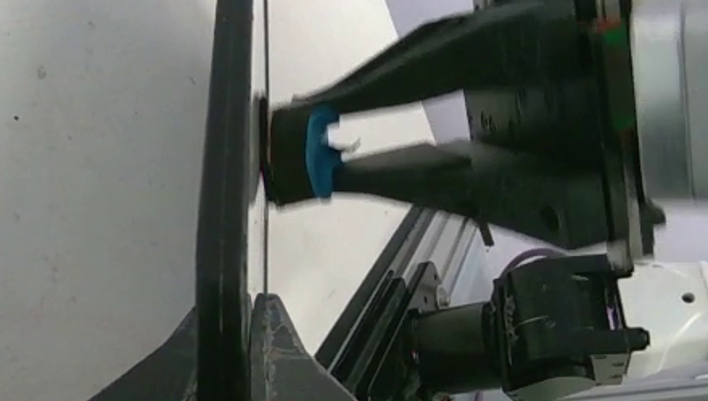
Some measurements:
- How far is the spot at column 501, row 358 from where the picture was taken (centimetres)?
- 46.8 centimetres, roughly.
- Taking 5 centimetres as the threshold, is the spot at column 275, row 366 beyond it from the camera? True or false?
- true
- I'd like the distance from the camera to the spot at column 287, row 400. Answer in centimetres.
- I'd say 8.5 centimetres.
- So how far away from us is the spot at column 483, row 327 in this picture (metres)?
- Close to 0.484 metres.
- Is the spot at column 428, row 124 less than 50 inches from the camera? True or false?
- true
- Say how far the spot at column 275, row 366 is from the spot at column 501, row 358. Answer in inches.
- Just about 15.5 inches.
